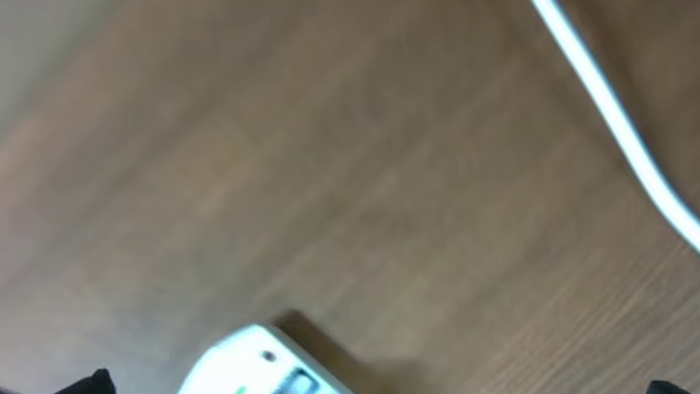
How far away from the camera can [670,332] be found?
0.739ft

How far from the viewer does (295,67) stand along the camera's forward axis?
334mm

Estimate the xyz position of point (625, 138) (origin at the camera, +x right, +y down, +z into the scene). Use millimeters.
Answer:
(127, -27, 244)

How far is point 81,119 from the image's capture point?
39.5cm

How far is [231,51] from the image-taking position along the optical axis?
356 millimetres

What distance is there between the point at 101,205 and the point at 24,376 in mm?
121

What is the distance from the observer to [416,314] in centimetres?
27.0

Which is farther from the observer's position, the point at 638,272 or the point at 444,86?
the point at 444,86

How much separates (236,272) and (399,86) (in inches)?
5.53

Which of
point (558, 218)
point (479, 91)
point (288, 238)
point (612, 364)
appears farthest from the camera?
point (288, 238)

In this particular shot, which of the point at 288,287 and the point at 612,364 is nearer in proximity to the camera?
the point at 612,364

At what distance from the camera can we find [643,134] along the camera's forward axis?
24.8 cm

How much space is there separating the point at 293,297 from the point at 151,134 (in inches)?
6.08

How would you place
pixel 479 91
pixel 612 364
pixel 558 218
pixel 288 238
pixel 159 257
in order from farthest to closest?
pixel 159 257, pixel 288 238, pixel 479 91, pixel 558 218, pixel 612 364

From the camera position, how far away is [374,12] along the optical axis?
32.1 cm

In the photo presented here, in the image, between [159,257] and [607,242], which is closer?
[607,242]

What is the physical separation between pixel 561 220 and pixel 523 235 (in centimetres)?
1.9

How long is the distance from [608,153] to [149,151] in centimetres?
27.7

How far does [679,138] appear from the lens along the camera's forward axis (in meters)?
0.242

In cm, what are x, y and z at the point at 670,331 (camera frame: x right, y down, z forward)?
(13.9, 5.8, 22.5)

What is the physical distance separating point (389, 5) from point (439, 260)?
0.153m

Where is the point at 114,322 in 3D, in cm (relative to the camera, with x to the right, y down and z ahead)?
(-14.5, 7.8, 34.2)

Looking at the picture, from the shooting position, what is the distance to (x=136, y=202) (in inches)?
14.08
